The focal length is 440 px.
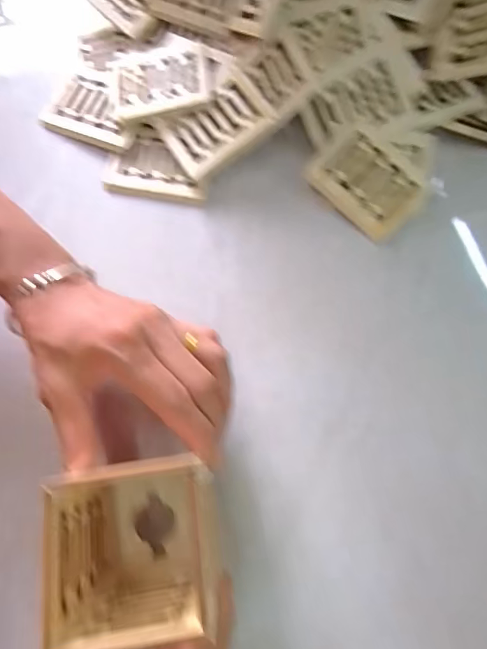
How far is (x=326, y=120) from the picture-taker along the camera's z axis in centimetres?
34.5

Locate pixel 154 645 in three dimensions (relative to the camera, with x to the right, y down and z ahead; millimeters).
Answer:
(-35, 127, 174)

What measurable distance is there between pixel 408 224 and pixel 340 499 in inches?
8.14

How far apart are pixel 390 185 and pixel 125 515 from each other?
0.965 ft

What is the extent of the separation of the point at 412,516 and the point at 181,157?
0.992 ft

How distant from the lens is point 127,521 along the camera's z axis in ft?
0.83

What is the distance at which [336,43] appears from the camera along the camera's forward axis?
34.3 centimetres

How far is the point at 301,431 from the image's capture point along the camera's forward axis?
0.29 metres

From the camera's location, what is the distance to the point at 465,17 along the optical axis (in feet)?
1.09

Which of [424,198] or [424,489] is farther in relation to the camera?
[424,198]

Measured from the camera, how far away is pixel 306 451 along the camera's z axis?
0.29 m

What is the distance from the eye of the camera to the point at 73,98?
1.197 feet

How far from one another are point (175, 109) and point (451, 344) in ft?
0.89

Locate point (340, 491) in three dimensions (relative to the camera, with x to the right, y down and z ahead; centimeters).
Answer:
(6.1, 10.5, 27.8)

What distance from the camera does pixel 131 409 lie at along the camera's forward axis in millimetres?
291

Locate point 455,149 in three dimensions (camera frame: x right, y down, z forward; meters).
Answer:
(0.170, -0.141, 0.355)

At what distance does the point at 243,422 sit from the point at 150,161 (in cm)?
21.7

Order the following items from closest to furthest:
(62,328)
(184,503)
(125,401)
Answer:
(62,328) → (184,503) → (125,401)

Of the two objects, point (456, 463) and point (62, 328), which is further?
point (456, 463)

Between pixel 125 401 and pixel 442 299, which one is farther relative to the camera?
pixel 442 299

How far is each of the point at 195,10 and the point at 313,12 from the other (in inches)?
4.00

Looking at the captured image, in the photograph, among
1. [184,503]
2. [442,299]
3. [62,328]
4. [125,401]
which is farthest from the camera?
[442,299]

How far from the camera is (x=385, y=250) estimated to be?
334 mm
